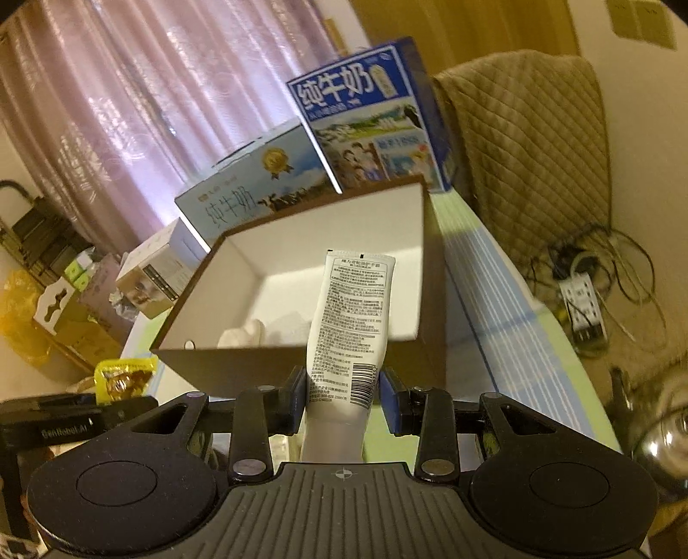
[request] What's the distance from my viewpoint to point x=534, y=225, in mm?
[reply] approximately 670 millimetres
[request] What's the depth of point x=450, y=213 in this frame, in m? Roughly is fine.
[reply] approximately 0.49 metres
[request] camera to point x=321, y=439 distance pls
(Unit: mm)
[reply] approximately 128 millimetres
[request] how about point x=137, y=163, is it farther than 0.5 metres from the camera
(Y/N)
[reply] Y
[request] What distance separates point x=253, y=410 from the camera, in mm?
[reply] approximately 82 millimetres
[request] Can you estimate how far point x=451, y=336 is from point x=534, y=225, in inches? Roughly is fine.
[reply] approximately 20 inches
